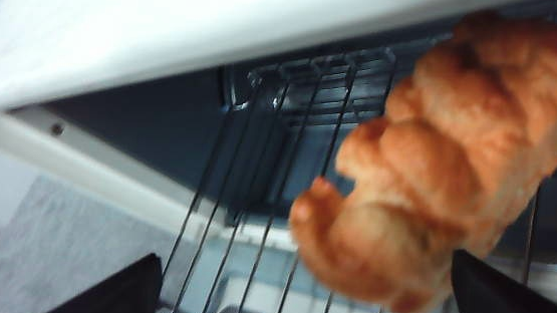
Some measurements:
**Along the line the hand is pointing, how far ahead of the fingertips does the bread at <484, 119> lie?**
roughly 1.5 cm

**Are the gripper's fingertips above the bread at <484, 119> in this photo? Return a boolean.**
false

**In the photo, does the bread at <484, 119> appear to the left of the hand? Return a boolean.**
false

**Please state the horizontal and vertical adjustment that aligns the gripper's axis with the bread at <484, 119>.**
4.8 cm to the right, then 3.7 cm up

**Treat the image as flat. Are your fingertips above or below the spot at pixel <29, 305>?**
above

